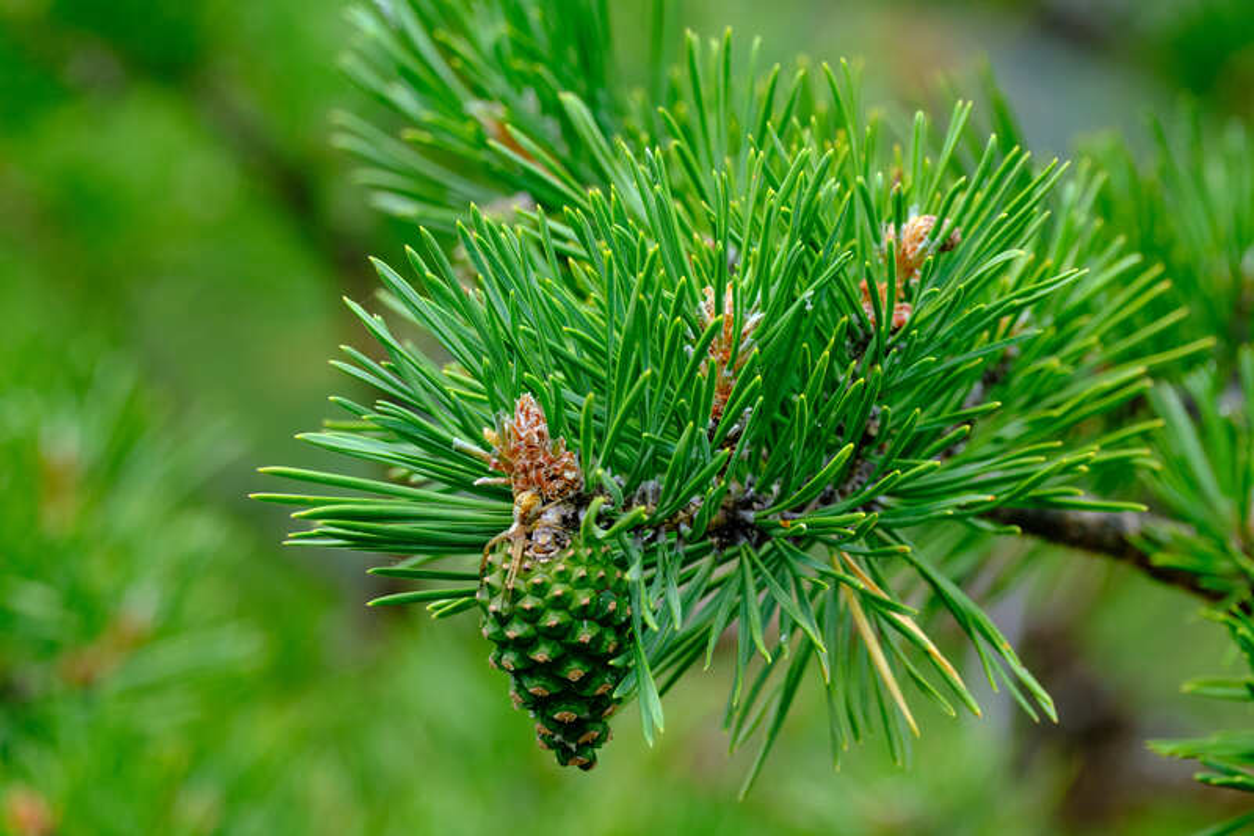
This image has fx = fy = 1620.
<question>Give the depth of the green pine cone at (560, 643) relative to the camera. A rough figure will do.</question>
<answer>28 cm</answer>
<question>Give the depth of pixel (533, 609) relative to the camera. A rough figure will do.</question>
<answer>28 cm</answer>
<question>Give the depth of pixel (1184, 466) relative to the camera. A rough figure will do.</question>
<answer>36 cm</answer>
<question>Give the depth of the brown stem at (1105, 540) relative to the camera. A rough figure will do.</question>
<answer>35 cm</answer>
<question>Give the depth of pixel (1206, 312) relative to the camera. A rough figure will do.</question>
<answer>41 cm</answer>
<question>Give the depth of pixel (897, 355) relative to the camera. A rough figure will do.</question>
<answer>30 cm</answer>
